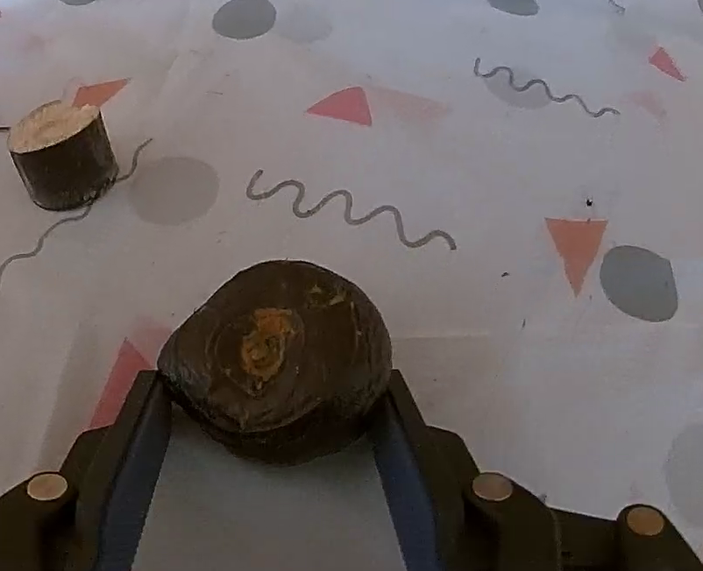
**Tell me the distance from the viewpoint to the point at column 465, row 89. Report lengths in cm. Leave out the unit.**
20.7

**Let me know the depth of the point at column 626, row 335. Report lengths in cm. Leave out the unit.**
14.3

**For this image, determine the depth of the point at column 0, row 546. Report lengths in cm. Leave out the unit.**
5.7

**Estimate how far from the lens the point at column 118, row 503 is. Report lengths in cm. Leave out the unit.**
7.7

